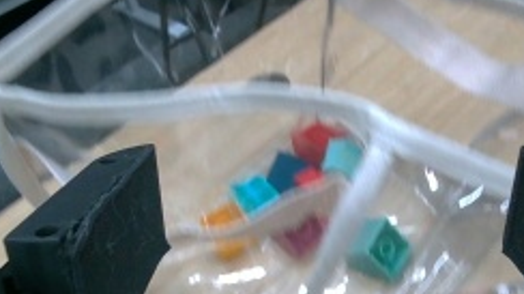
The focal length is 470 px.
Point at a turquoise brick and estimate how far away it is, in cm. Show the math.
Location: (381, 250)
Opposite edges: (370, 274), (393, 228)
Size in pixels = √((393 - 370)² + (274 - 228)²) = 51 px
Actual size ≈ 3.6 cm
Depth = focal length · actual size / size in pixels = 470 · 3.6 / 51 = 33.2 cm
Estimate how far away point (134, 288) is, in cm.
8.9
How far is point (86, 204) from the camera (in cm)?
7.7
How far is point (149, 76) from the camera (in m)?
0.290
